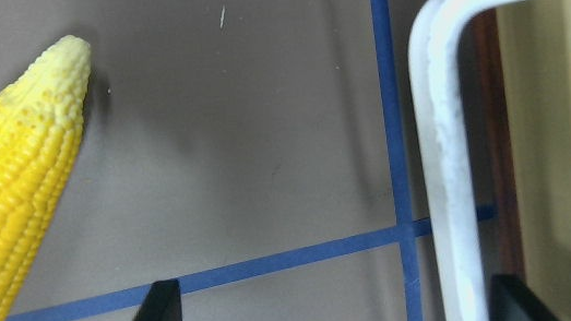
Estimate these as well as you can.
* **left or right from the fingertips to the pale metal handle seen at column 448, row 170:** right
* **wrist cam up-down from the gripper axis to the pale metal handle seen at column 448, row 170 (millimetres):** up by 46
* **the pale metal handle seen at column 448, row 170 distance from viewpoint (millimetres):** 123
